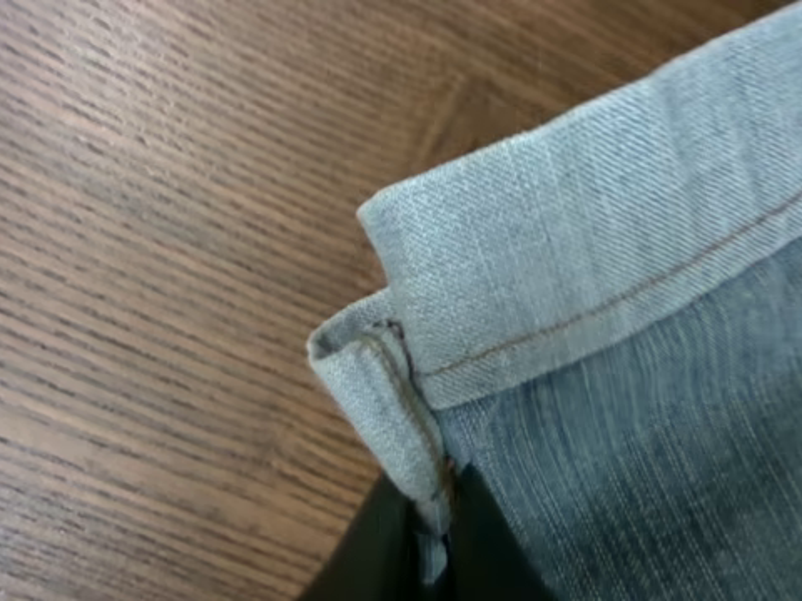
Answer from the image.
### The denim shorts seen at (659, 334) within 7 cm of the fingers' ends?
yes

